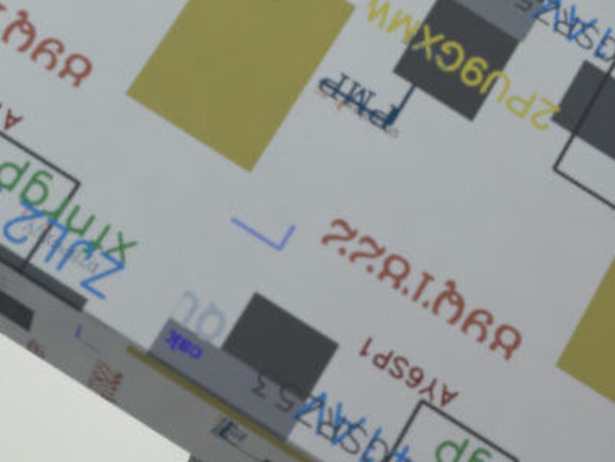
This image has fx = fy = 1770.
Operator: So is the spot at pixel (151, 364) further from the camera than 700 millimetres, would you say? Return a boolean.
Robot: False
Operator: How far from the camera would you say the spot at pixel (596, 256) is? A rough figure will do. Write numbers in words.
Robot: Three hundred fifty-eight millimetres
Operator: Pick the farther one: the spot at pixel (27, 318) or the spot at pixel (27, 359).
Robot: The spot at pixel (27, 359)
